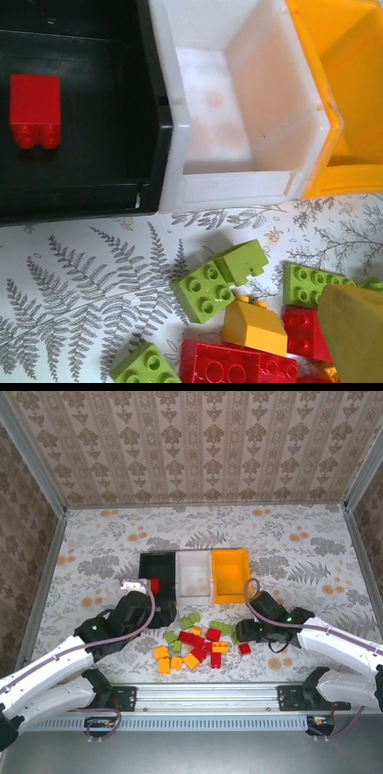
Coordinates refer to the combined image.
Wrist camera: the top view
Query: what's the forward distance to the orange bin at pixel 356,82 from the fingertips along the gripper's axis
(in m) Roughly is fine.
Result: 0.27 m
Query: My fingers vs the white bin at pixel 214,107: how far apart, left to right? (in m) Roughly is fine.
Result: right by 0.06 m
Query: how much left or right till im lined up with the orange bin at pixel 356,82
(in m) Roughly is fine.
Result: right by 0.21 m
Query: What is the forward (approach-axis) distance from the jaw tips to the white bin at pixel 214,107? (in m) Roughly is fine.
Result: 0.24 m
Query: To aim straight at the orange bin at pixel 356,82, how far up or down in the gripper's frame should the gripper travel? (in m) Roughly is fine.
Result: up by 0.02 m
